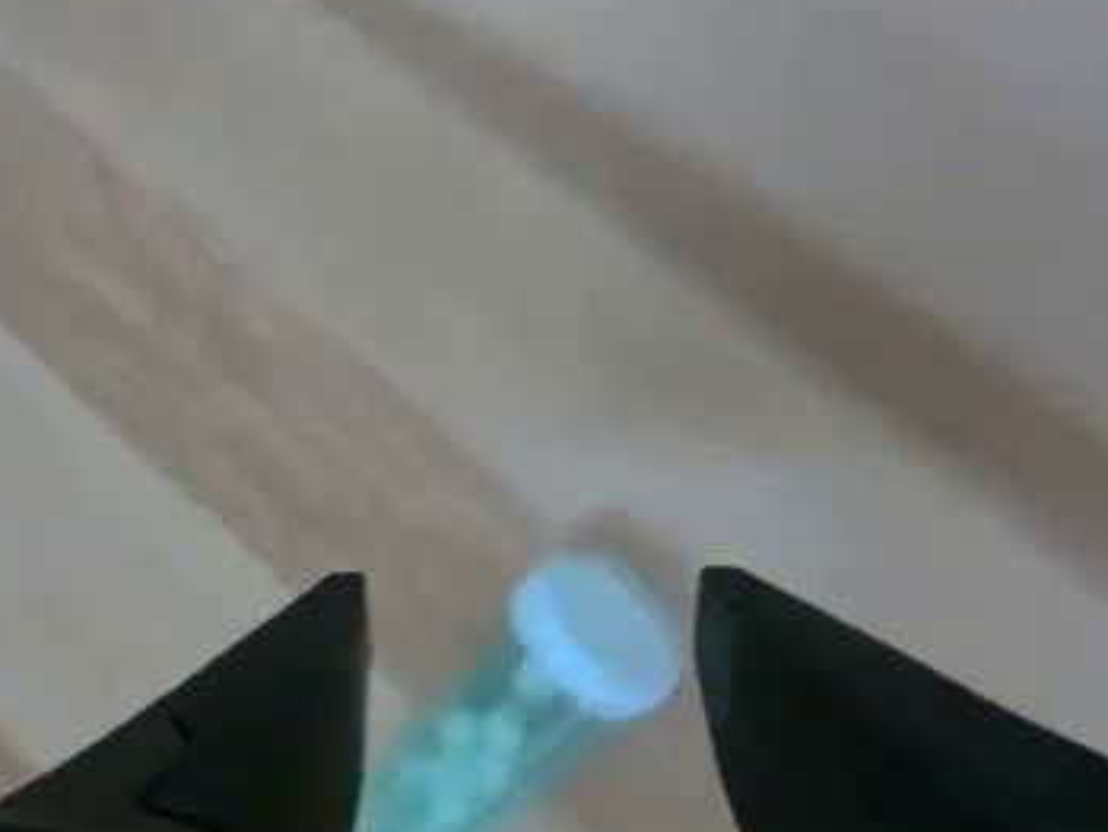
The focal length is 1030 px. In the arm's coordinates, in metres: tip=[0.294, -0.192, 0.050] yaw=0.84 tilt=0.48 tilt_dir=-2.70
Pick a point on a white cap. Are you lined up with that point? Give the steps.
White cap: at (592, 636)
Going straight down, the gripper lands at: (657, 506)
Gap right in the image ≈ -0.006 m
Gap up in the image ≈ -0.017 m
Image right, in the arm's axes = (cos(yaw), sin(yaw)) = (cos(0.84), sin(0.84)) = (0.667, 0.745)
Image up, in the arm's axes = (-sin(yaw), cos(yaw)) = (-0.745, 0.667)
Move = gap right × image right + gap up × image up = -0.006 × (0.667, 0.745) + (-0.017) × (-0.745, 0.667) = (0.009, -0.016) m
Target = tip + move = (0.294, -0.192) + (0.009, -0.016) = (0.303, -0.208) m
Length of the move = √(0.009² + (-0.016)²) = 0.018 m
Lined up (within 0.02 m)? 0.018 < 0.02, so yes
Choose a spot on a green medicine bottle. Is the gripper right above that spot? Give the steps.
Green medicine bottle: at (487, 757)
Going straight down, the gripper lands at: (657, 506)
Gap right in the image ≈ -0.028 m
Gap up in the image ≈ -0.048 m
Image right, in the arm's axes = (cos(yaw), sin(yaw)) = (cos(0.84), sin(0.84)) = (0.667, 0.745)
Image up, in the arm's axes = (-sin(yaw), cos(yaw)) = (-0.745, 0.667)
Move = gap right × image right + gap up × image up = -0.028 × (0.667, 0.745) + (-0.048) × (-0.745, 0.667) = (0.017, -0.053) m
Target = tip + move = (0.294, -0.192) + (0.017, -0.053) = (0.311, -0.245) m
Length of the move = √(0.017² + (-0.053)²) = 0.056 m
Lined up (within 0.02 m)? 0.056 ≥ 0.02, so no
